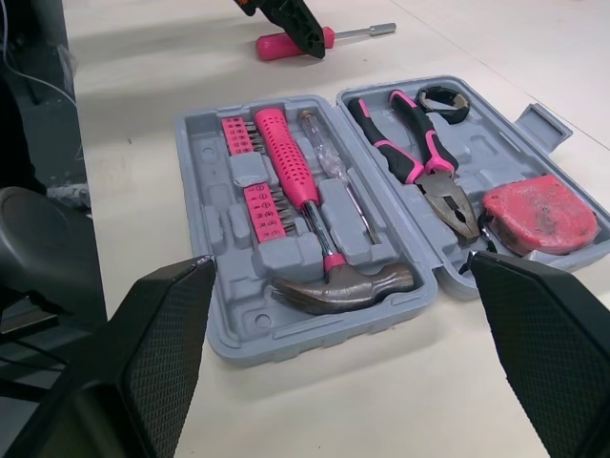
Operator: Do you know how wide the pink tape measure is? Give it in inches. Just the number.
Robot: 2.4
Operator: Pick the farther one: the hammer or the pink tape measure.
Robot: pink tape measure
